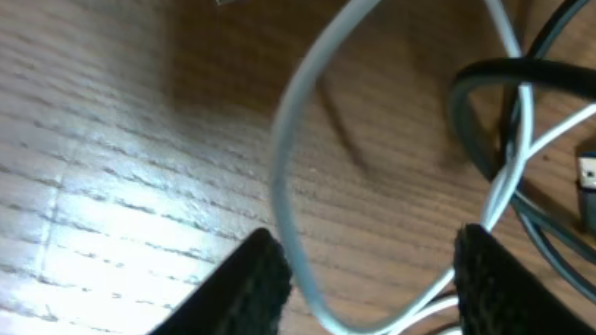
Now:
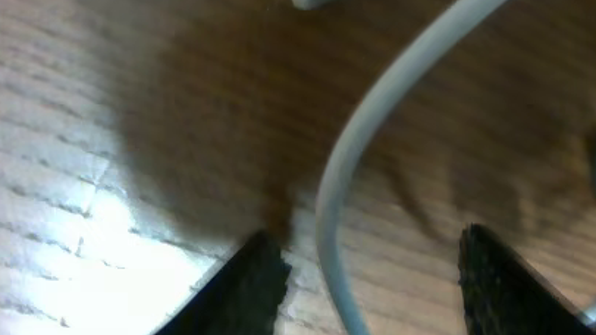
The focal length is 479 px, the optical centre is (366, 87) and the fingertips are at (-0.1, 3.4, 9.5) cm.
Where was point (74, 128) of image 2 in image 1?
[48, 115]
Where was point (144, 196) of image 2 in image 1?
[107, 168]
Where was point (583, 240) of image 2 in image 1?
[467, 190]
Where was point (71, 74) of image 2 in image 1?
[45, 72]
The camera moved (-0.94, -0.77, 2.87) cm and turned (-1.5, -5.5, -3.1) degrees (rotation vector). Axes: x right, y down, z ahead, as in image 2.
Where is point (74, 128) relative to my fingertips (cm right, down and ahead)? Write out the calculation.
Same point in image 1: (48, 115)
Lens distortion: small
Corrected for the turn = (48, 115) rotated by (1.5, 5.5, 3.1) degrees = (110, 86)
Parallax in y = 86 - 128 = -42 px
Pixels from centre = 86 - 87 = -1 px
Depth = (focal length * move down - pixels from centre * move ahead) / parallax = (479 * (-0.77) - (-1) * 2.87) / (-42) = (-368.83 - (-2.87)) / (-42) = -365.96 / (-42) = 8.7 cm
Right of the camera = (x - centre x) * depth / focal length = (74 - 366) * 8.7 / 479 = -5.3 cm
Down from the camera = (y - centre y) * depth / focal length = (128 - 87) * 8.7 / 479 = 0.7 cm
From the fingertips = (right, down, depth) - fingertips = (-5.3, 0.7, 8.7) - (-0.1, 3.4, 9.5) = (-5.2, -2.7, -0.8) cm
Would closing now pinch that exact spot? no
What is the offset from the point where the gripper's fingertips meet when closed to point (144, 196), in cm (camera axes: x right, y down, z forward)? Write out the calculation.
Same point in image 1: (107, 168)
Lens distortion: small
Corrected for the turn = (107, 168) rotated by (1.5, 5.5, 3.1) degrees = (161, 140)
Parallax in y = 140 - 196 = -56 px
Pixels from centre = 140 - 87 = 53 px
Depth = (focal length * move down - pixels from centre * move ahead) / parallax = (479 * (-0.77) - 53 * 2.87) / (-56) = (-368.83 - 152.11) / (-56) = -520.94 / (-56) = 9.3 cm
Right of the camera = (x - centre x) * depth / focal length = (144 - 366) * 9.3 / 479 = -4.3 cm
Down from the camera = (y - centre y) * depth / focal length = (196 - 87) * 9.3 / 479 = 2.1 cm
From the fingertips = (right, down, depth) - fingertips = (-4.3, 2.1, 9.3) - (-0.1, 3.4, 9.5) = (-4.2, -1.3, -0.2) cm
Would closing now pinch that exact spot? maybe
